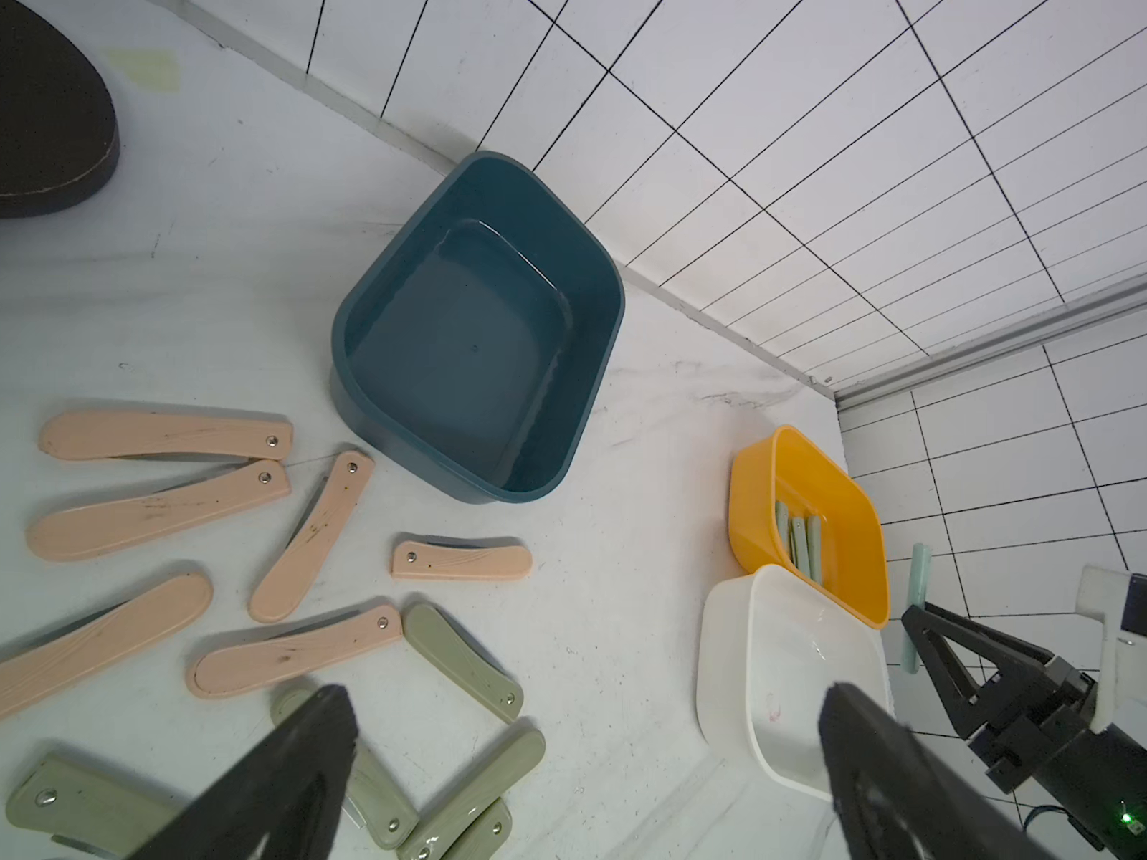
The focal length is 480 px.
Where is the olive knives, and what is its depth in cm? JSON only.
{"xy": [462, 663], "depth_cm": 30.3}
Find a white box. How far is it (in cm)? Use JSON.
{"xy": [786, 671], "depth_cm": 51.2}
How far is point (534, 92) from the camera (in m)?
0.396
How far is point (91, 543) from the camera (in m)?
0.218
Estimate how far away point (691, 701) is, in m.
0.424
